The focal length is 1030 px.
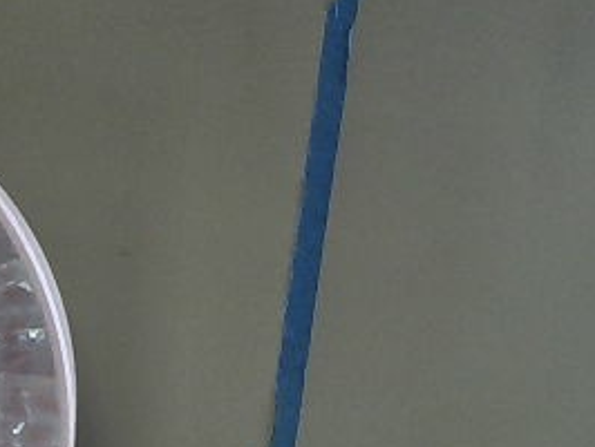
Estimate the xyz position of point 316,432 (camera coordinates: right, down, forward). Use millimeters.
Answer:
(7, 73, 360)

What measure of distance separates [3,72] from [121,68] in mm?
40

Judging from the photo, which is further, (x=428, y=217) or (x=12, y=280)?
(x=428, y=217)

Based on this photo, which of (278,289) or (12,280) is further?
(278,289)

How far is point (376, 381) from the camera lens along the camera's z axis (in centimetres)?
35.9

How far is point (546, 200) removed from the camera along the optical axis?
1.161 feet

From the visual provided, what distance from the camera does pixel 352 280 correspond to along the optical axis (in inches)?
14.05

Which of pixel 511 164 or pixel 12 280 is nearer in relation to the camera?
pixel 12 280

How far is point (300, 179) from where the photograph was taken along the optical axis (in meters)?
0.35

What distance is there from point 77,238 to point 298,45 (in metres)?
0.10

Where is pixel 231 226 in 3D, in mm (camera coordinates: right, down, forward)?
(-23, 1, 356)

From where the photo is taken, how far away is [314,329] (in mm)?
358

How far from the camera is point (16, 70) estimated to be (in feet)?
1.16

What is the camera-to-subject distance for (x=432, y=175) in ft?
1.16

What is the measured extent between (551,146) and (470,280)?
0.05 metres

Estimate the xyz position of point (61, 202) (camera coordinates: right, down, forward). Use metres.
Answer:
(-0.081, -0.007, 0.356)

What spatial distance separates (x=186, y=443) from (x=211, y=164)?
9.8 cm

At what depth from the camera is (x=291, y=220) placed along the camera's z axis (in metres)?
0.36

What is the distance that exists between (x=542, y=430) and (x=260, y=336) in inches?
4.08

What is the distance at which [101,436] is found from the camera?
36.1 cm

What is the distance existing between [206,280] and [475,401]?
0.335 feet
